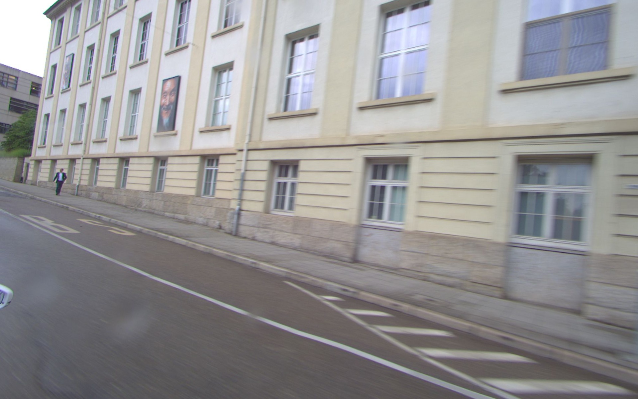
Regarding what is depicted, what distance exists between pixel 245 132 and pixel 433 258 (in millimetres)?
8894

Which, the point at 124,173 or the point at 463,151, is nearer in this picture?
the point at 463,151

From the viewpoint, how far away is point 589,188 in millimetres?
7217

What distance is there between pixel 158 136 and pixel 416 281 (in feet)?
55.1

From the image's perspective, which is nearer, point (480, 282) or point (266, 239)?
point (480, 282)

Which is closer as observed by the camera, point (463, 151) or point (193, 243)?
point (463, 151)

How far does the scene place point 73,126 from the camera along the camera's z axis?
89.9 ft

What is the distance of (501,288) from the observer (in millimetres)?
7567

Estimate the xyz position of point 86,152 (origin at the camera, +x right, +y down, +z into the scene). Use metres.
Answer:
(-17.83, -4.11, 24.99)

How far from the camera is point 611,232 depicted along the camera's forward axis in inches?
261

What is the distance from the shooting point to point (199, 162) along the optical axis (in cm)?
1621

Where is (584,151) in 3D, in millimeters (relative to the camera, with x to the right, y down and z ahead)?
(5634, -1173, 7008)

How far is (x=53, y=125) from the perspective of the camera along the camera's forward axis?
30199 mm

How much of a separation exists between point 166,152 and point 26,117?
152 ft

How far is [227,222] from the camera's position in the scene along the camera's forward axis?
13470 mm

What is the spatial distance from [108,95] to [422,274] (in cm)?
2546

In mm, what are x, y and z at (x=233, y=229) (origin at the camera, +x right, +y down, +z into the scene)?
(-3495, 819, 13214)

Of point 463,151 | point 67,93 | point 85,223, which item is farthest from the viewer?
point 67,93

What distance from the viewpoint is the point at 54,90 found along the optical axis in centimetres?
3125

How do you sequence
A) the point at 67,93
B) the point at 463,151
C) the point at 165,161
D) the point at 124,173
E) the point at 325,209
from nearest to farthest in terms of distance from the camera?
the point at 463,151
the point at 325,209
the point at 165,161
the point at 124,173
the point at 67,93

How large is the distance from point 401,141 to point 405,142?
0.42 feet

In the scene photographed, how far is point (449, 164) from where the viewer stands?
8568mm

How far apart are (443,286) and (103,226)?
11.7 meters
